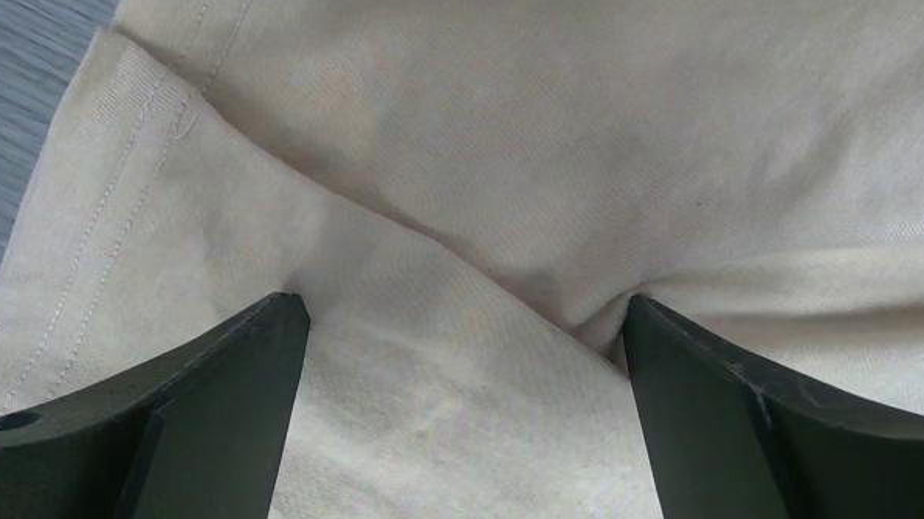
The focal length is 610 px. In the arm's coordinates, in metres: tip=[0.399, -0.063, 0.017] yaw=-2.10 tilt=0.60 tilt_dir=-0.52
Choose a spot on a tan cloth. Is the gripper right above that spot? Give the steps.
Tan cloth: at (464, 103)
Where the gripper would land: (463, 311)
Gap right in the image ≈ 0.000 m
Gap up in the image ≈ 0.050 m
Image right, in the arm's axes = (cos(yaw), sin(yaw)) = (cos(-2.10), sin(-2.10)) = (-0.505, -0.863)
Image up, in the arm's axes = (-sin(yaw), cos(yaw)) = (0.863, -0.505)
Move = gap right · image right + gap up · image up = 0.000 · (-0.505, -0.863) + 0.050 · (0.863, -0.505) = (0.043, -0.025) m
Goal = tip + move = (0.399, -0.063) + (0.043, -0.025) = (0.442, -0.088) m
Length of the move = √(0.043² + (-0.025)²) = 0.050 m
Lined up (within 0.02 m)? 0.050 ≥ 0.02, so no
